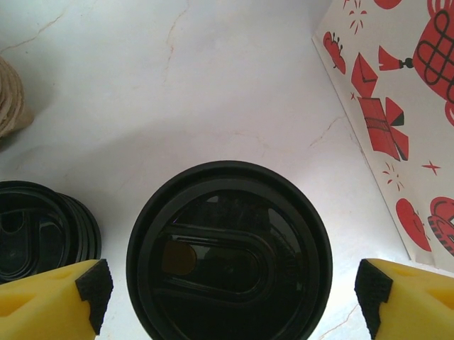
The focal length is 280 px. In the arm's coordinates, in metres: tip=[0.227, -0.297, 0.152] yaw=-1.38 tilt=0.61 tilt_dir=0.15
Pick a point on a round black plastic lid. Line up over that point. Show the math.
Round black plastic lid: at (229, 261)
Going straight down, the gripper lands at: (230, 263)
Offset right in the picture ≈ -0.001 m
Offset up in the picture ≈ 0.001 m
Picture right, in the arm's axes = (cos(yaw), sin(yaw)) = (cos(-1.38), sin(-1.38)) = (0.190, -0.982)
Picture up, in the arm's axes = (-sin(yaw), cos(yaw)) = (0.982, 0.190)
Move = offset right · picture right + offset up · picture up = -0.001 · (0.190, -0.982) + 0.001 · (0.982, 0.190) = (0.001, 0.001) m
New position = tip + move = (0.227, -0.297) + (0.001, 0.001) = (0.228, -0.296) m
Distance to move = √(0.001² + 0.001²) = 0.001 m
Lined up before moving (within 0.02 m)? 0.001 < 0.02, so yes
